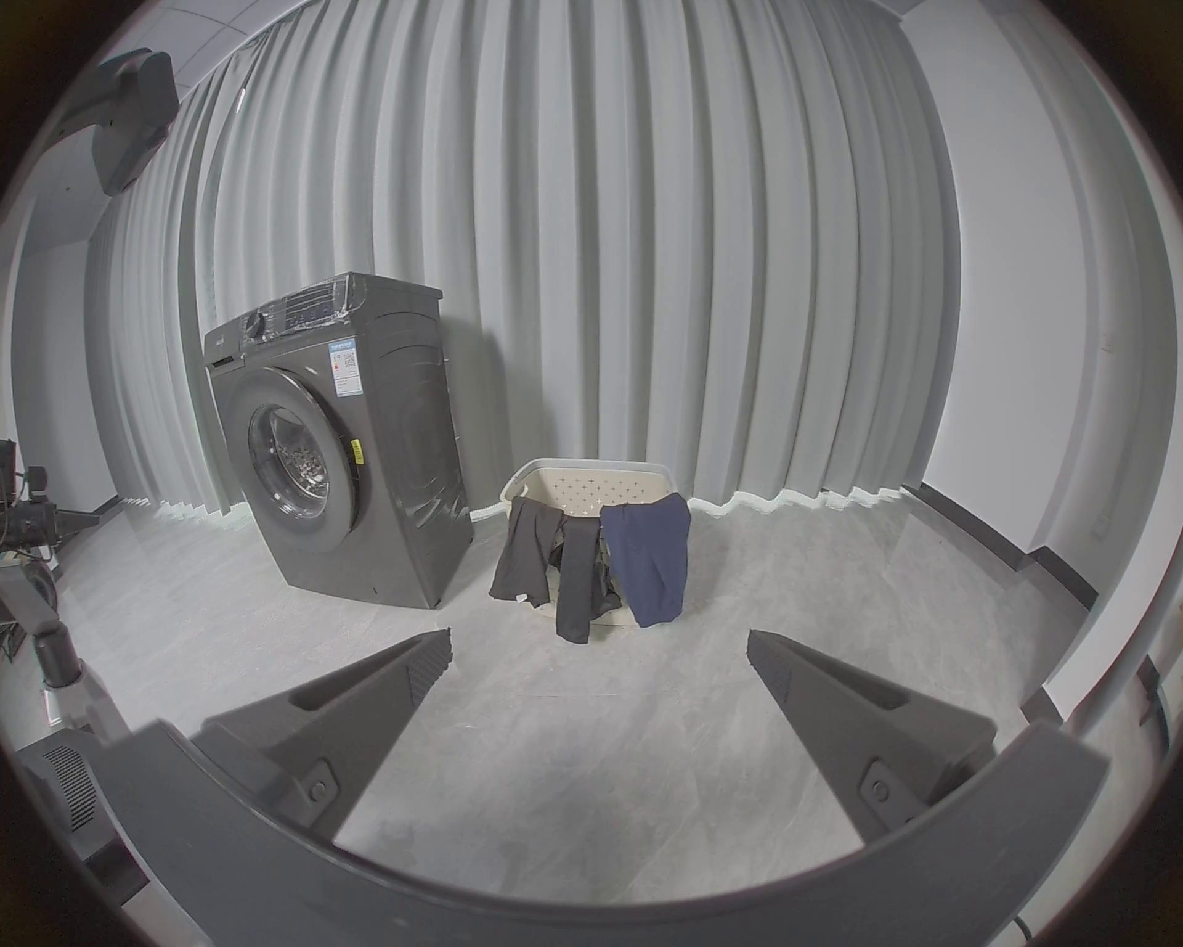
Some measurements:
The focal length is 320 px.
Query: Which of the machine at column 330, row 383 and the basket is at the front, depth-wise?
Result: Comparing the machine at column 330, row 383 with the basket, the nearer to the camera is the machine.
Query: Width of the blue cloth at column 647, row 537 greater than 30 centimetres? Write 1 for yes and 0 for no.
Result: 0
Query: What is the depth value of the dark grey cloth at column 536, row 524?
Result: Along the camera's viewing axis, the dark grey cloth at column 536, row 524 is 61.8 centimetres out.
